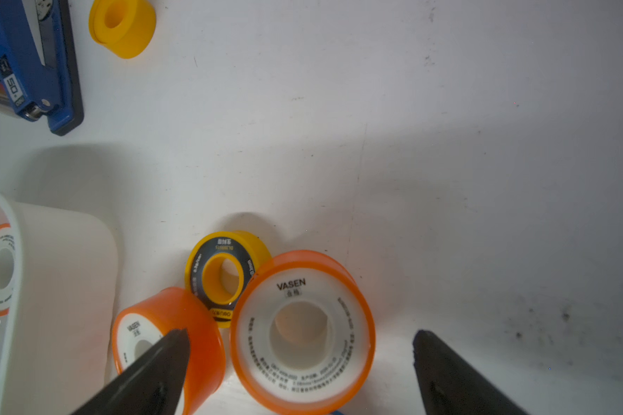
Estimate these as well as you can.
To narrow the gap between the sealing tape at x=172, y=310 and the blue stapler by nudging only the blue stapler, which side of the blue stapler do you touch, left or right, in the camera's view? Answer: left
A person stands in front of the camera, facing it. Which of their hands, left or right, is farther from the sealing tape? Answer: left
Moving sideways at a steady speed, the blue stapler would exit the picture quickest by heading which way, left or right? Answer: left
